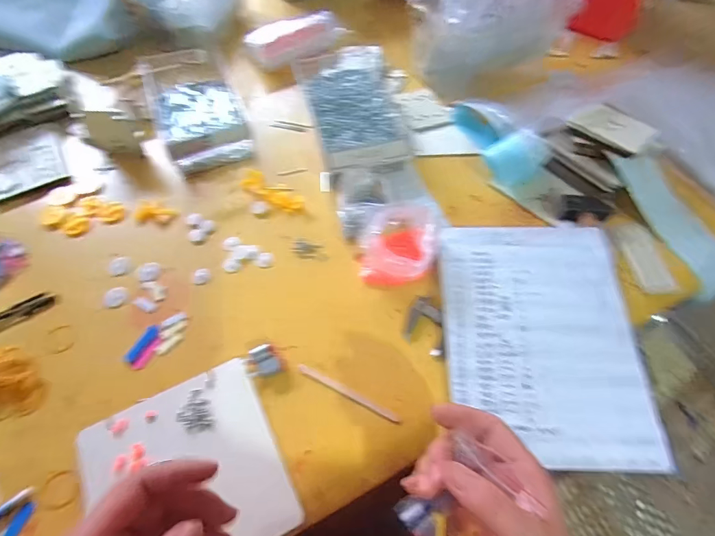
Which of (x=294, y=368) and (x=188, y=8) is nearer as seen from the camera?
(x=294, y=368)

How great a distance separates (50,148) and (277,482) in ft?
2.086

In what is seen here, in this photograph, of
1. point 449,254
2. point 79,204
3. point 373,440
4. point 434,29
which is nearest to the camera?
point 373,440

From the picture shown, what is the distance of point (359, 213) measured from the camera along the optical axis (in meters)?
0.512

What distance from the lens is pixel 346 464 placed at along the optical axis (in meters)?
0.382

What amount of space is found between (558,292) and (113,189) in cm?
62.9

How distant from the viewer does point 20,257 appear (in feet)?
1.703

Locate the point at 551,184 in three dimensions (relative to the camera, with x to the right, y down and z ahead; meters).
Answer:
(0.283, -0.120, 0.581)

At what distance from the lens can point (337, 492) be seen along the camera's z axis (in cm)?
37.0

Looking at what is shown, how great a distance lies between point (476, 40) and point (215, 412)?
65.5 cm

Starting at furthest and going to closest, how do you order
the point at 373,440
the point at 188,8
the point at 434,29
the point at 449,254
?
1. the point at 188,8
2. the point at 434,29
3. the point at 449,254
4. the point at 373,440

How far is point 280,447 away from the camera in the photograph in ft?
1.258

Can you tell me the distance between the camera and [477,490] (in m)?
0.247

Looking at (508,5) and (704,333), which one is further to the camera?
(704,333)

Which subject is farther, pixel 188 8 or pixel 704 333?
pixel 704 333

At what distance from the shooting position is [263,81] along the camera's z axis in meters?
0.778

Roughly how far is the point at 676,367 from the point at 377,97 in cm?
76.5

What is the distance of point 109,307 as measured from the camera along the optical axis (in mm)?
478

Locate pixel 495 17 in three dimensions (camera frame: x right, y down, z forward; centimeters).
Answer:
(20.7, -37.7, 60.7)

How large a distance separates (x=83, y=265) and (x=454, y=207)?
50.3cm

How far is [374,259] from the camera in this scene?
0.480 metres

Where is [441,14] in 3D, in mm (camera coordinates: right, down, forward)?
(130, -392, 623)

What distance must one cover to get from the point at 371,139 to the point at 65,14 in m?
0.742
